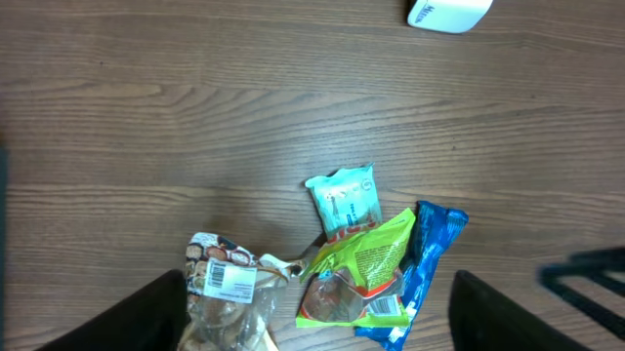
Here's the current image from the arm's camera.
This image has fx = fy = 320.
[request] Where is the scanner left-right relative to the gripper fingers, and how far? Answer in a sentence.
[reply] That's 6.5 inches right.
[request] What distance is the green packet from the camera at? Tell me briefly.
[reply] 12.5 inches from the camera.
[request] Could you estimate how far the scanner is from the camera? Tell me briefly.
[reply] 15.2 inches.
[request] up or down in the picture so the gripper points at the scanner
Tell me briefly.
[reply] Up, in its own frame.
